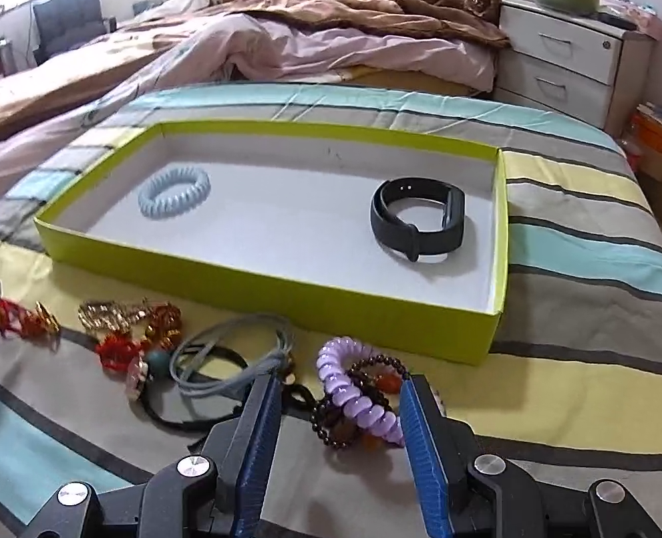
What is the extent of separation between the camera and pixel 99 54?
122.4cm

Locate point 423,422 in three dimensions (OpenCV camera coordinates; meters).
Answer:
(0.022, 0.037, 0.093)

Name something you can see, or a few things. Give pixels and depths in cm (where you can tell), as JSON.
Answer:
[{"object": "dark beaded bracelet", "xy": [340, 425]}, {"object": "tray", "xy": [272, 284], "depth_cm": 16.9}, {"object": "purple coil hair tie", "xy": [359, 383]}, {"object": "red charm", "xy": [19, 318], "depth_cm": 19.5}]

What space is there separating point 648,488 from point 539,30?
120.6cm

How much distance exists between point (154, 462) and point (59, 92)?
35.81 inches

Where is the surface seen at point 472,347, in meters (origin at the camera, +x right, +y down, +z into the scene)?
(0.058, 0.032, 0.160)

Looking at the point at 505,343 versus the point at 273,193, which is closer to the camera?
the point at 505,343

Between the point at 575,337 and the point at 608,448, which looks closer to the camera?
the point at 608,448

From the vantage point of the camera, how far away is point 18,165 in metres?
0.544

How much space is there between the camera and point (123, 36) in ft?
4.835

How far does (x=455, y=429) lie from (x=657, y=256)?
0.226m

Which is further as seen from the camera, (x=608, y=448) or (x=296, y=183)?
(x=296, y=183)

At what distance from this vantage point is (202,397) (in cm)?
16.3

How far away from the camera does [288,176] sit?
11.29 inches

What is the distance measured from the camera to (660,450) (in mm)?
122

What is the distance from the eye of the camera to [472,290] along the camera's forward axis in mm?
199

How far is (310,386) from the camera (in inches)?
6.55

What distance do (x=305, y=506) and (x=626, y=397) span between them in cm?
14.7
